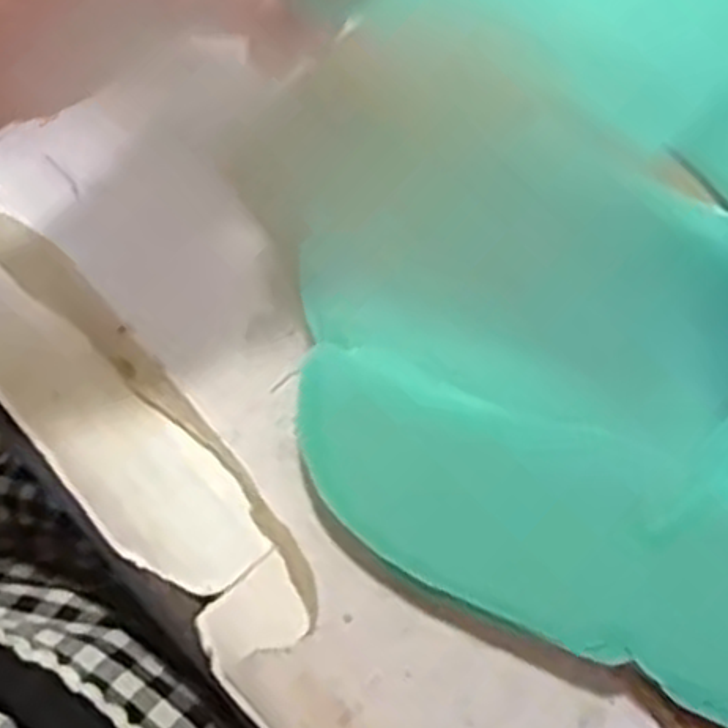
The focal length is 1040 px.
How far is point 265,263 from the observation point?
0.355m

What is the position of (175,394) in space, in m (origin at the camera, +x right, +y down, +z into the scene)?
(-0.060, 0.009, 0.359)

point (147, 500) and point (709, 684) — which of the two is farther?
point (147, 500)

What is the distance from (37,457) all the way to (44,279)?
59 mm

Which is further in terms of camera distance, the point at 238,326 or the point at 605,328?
the point at 238,326

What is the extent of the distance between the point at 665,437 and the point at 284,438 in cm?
12.5

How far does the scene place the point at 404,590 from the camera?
0.343 meters

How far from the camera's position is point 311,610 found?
0.347m

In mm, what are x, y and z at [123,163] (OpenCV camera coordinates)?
(-81, -70, 367)

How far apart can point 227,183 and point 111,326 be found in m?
0.061

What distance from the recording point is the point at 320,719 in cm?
34.4

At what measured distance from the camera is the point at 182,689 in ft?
1.256

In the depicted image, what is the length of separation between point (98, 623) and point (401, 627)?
11.8 centimetres

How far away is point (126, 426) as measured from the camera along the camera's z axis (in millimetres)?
361

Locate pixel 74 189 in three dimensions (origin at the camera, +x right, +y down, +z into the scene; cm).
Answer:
(-9.8, -6.1, 37.1)

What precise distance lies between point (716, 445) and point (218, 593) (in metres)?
0.164

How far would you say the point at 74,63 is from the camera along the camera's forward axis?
275 millimetres

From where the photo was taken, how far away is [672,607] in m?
0.317

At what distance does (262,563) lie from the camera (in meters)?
0.351

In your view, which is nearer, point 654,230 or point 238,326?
point 654,230

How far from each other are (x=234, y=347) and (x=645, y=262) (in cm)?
13.9
